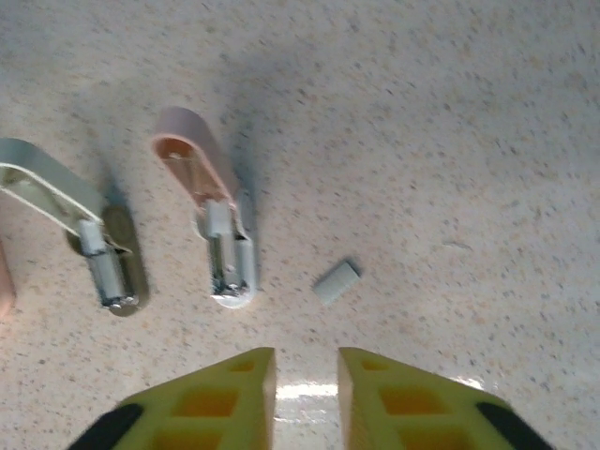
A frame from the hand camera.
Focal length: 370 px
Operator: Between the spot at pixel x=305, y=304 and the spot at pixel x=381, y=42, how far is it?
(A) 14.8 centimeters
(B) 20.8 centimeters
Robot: (A) 14.8 centimeters
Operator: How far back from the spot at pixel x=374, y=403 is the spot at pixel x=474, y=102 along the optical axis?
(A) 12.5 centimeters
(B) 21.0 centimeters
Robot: (A) 12.5 centimeters
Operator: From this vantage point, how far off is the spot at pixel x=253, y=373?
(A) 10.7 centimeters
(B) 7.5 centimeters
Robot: (B) 7.5 centimeters
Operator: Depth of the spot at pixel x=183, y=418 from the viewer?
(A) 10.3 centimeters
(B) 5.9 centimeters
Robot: (B) 5.9 centimeters
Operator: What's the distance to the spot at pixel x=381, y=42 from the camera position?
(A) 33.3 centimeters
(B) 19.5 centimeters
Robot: (B) 19.5 centimeters
